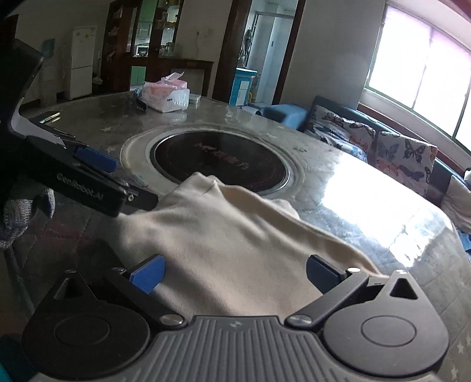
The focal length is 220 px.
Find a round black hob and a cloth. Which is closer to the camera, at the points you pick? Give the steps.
Round black hob: pixel (236, 159), depth ≈ 36.7 cm
Cloth: pixel (236, 251), depth ≈ 17.8 cm
Compare the depths: 17.8 < 36.7
Closer: cloth
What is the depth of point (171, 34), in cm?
235.3
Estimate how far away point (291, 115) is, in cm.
142.8
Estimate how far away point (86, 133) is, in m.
0.348
